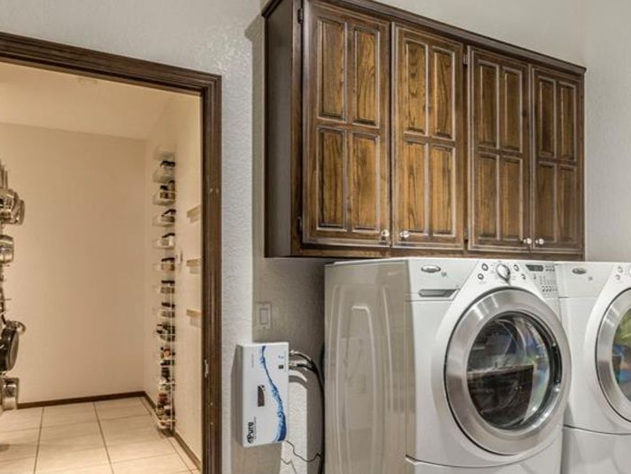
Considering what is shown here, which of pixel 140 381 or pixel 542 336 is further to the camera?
pixel 140 381

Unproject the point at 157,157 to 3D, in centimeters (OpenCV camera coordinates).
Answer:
(-147, -74, 544)

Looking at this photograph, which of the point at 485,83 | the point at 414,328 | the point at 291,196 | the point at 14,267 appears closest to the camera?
the point at 414,328

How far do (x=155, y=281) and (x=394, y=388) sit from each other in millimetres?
4459

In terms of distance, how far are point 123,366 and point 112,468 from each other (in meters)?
2.41

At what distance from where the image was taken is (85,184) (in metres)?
6.14

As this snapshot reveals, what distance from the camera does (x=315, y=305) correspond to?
2537 mm

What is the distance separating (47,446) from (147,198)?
9.30ft

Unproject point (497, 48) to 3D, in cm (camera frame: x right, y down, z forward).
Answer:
(90, -92, 262)

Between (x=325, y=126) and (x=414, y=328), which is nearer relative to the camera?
(x=414, y=328)

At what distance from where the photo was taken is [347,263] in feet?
7.24

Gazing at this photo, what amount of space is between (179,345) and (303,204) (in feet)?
8.93

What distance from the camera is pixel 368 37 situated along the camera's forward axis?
232 centimetres

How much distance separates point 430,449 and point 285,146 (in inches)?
50.2

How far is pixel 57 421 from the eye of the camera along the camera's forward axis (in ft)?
17.0

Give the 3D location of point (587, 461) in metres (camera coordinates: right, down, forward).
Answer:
(1.12, 0.92, 2.03)

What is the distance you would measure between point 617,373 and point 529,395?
0.52 m

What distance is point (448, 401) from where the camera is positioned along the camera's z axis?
1.73 m

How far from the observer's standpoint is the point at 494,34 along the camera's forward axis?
2839mm

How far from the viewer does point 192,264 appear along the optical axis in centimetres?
397

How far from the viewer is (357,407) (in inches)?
82.9

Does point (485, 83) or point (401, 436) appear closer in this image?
point (401, 436)

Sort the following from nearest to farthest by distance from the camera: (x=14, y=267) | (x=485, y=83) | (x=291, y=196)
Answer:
(x=291, y=196) → (x=485, y=83) → (x=14, y=267)
